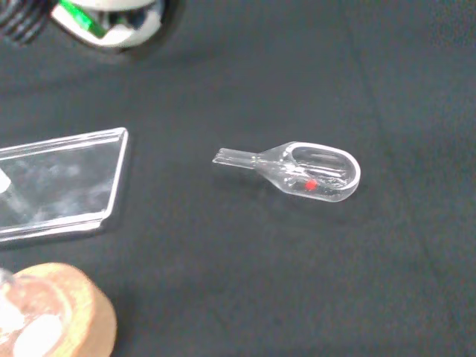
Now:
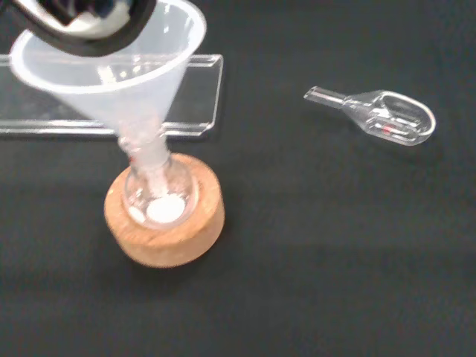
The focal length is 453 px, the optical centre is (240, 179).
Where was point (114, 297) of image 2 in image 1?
out of view
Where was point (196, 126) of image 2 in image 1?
[91, 218]
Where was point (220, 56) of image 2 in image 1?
[123, 129]
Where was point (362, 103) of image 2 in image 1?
[273, 161]
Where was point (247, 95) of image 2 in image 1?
[153, 168]
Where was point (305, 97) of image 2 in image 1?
[214, 160]
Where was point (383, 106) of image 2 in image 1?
[299, 159]
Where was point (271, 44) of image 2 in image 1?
[183, 103]
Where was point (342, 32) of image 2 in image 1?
[259, 77]
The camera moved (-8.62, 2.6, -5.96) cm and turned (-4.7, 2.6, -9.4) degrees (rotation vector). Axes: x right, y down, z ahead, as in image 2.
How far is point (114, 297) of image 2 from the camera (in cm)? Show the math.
In image 1: out of view, so can't triangulate
Depth ≈ 30.2 cm
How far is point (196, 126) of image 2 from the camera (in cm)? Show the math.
In image 1: (91, 218)
Lens distortion: small
Corrected for the turn = (91, 218) rotated by (4.7, -2.6, 9.4) degrees = (67, 154)
Shift in x = 67 − 196 = -129 px
Pixels from centre = 67 − 240 = -173 px
Depth = (focal length × move right − pixels from centre × move ahead) ÷ shift = (453 × (-8.62) − (-173) × (-5.96)) ÷ (-129) = (-3904.86 − 1031.08) ÷ (-129) = -4935.94 ÷ (-129) = 38.3 cm
